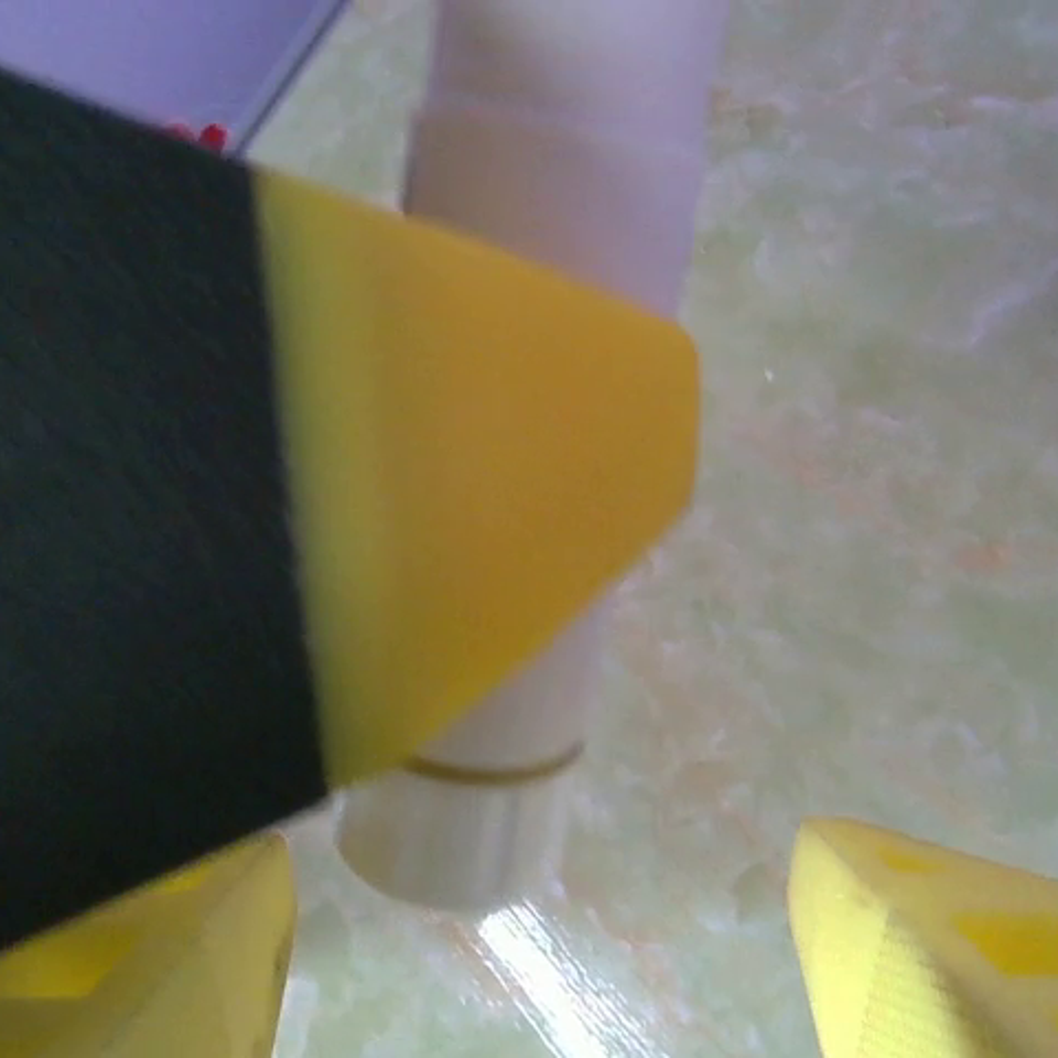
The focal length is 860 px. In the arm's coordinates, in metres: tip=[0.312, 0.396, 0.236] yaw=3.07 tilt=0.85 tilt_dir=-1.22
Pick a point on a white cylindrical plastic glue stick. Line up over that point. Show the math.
White cylindrical plastic glue stick: at (558, 126)
Going straight down, the gripper lands at: (540, 866)
Gap right in the image ≈ 0.024 m
Gap up in the image ≈ 0.053 m
Image right, in the arm's axes = (cos(yaw), sin(yaw)) = (cos(3.07), sin(3.07)) = (-0.997, 0.072)
Image up, in the arm's axes = (-sin(yaw), cos(yaw)) = (-0.072, -0.997)
Move = gap right × image right + gap up × image up = 0.024 × (-0.997, 0.072) + 0.053 × (-0.072, -0.997) = (-0.028, -0.051) m
Target = tip + move = (0.312, 0.396) + (-0.028, -0.051) = (0.284, 0.345) m
Distance to move = √((-0.028)² + (-0.051)²) = 0.058 m
Lined up already (within 0.02 m)? 0.058 ≥ 0.02, so no
